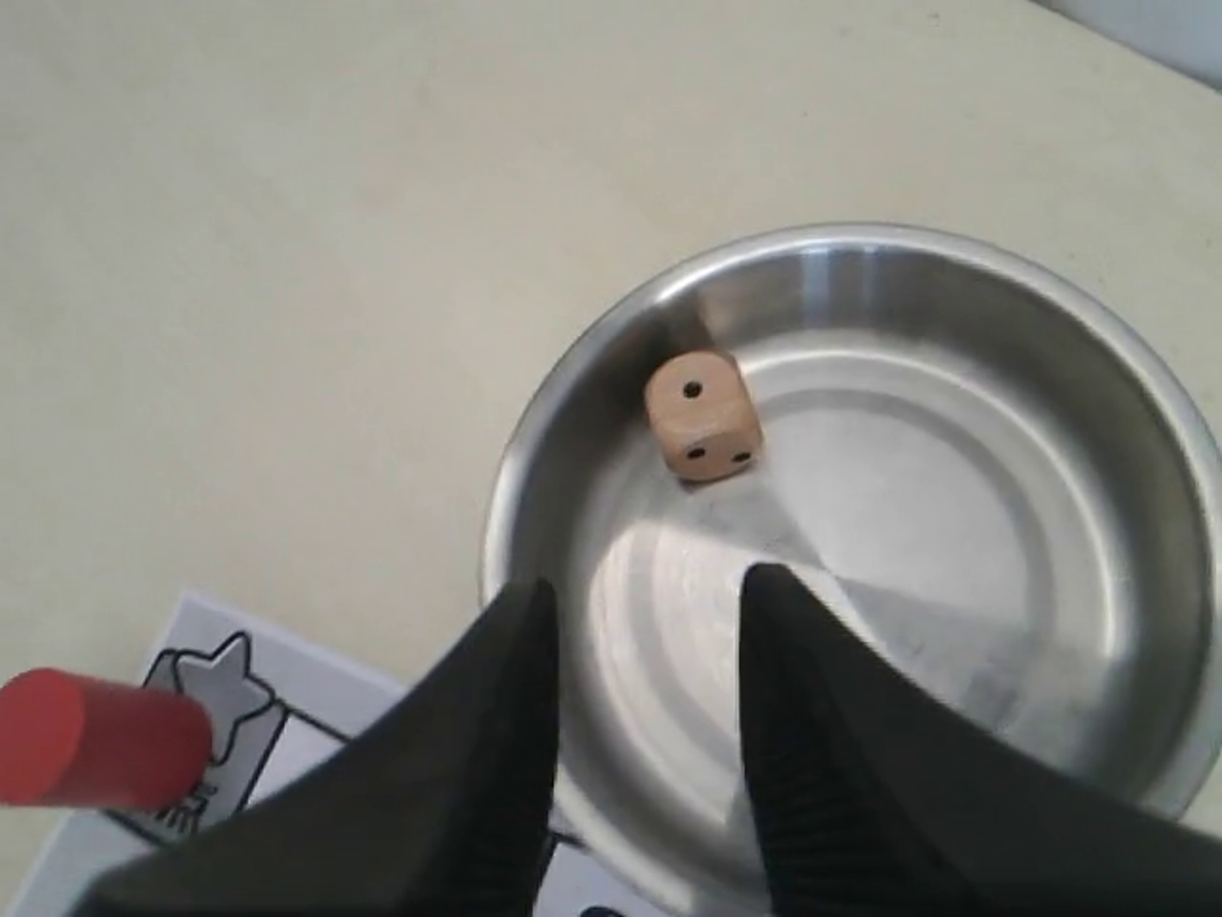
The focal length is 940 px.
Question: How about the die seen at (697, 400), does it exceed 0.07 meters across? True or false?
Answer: False.

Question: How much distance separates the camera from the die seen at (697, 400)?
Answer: The estimated depth of the die seen at (697, 400) from the camera is 27.0 centimeters.

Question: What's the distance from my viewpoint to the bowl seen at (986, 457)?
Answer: The distance from the camera to the bowl seen at (986, 457) is 27.4 centimeters.

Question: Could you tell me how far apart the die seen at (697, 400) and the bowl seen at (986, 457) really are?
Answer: Between the die seen at (697, 400) and the bowl seen at (986, 457), the distance is 8.5 centimeters.

